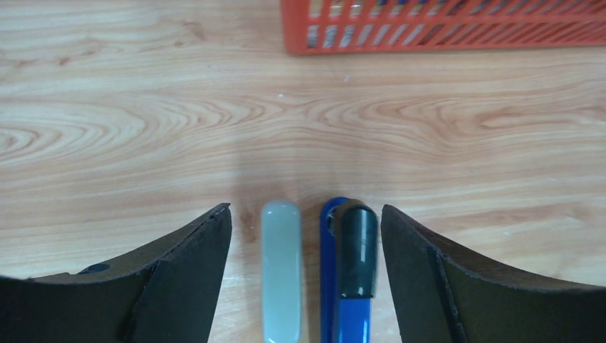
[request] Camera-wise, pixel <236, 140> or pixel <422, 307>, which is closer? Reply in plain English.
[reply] For pixel <236, 140> versus pixel <422, 307>, closer to the camera is pixel <422, 307>.
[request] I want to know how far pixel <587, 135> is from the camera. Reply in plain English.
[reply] The scene depth at pixel <587, 135> is 31.0 centimeters.
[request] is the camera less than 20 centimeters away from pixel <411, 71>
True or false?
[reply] false
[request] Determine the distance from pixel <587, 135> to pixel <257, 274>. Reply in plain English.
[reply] The distance from pixel <587, 135> to pixel <257, 274> is 35.2 centimeters.
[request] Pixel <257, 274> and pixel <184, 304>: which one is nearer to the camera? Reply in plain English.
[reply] Comparing pixel <257, 274> with pixel <184, 304>, the nearer to the camera is pixel <184, 304>.
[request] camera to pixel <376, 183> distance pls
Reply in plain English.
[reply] Pixel <376, 183> lies at roughly 27.8 centimeters from the camera.
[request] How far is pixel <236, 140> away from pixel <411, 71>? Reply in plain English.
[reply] Taking depth into account, pixel <236, 140> and pixel <411, 71> are 18.1 centimeters apart.
